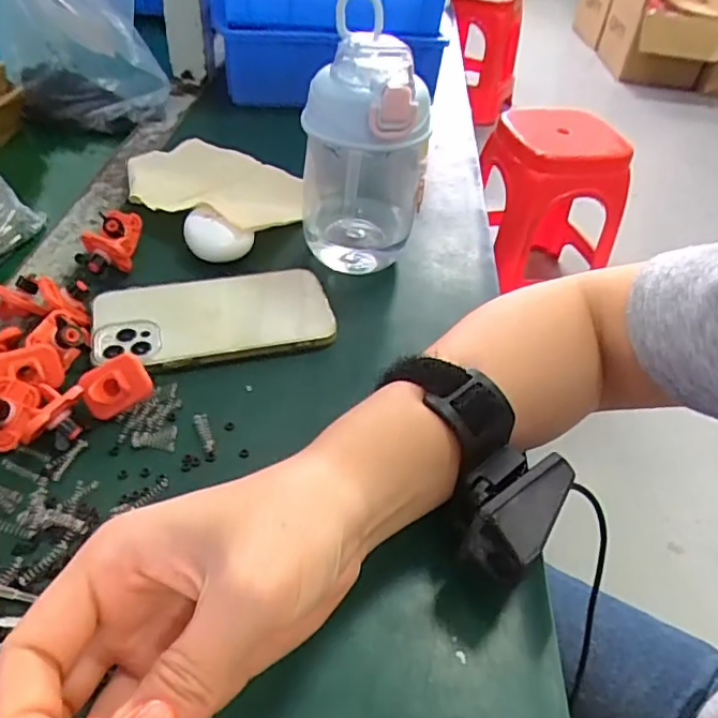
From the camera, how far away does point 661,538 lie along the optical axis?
3.741ft

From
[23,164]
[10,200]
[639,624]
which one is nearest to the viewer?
[10,200]

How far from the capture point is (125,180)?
1.582 feet

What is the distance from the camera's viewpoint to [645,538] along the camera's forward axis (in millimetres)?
1146

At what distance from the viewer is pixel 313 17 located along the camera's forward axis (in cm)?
64.7

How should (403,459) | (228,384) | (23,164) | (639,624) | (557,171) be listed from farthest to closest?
(557,171)
(23,164)
(639,624)
(228,384)
(403,459)

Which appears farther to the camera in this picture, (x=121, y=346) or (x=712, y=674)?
(x=712, y=674)

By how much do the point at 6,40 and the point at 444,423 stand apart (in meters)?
0.543

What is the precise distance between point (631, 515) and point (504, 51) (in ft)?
6.305

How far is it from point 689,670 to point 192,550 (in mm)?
441

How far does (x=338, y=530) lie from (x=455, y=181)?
429 mm

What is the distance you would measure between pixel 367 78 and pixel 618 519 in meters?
1.070

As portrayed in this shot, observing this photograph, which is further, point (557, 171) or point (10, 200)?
point (557, 171)

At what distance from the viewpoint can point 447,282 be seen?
441 mm

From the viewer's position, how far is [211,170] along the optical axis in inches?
19.68

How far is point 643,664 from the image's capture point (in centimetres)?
45.9

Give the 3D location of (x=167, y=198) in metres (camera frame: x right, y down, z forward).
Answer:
(-0.145, -0.121, 0.448)

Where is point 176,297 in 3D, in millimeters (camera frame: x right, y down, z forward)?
(-117, -39, 379)

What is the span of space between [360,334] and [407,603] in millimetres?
176

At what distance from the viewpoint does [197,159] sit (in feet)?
1.680

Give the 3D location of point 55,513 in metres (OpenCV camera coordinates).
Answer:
(-0.137, 0.070, 0.270)

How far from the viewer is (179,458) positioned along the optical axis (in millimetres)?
305

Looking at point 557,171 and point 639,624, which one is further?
point 557,171
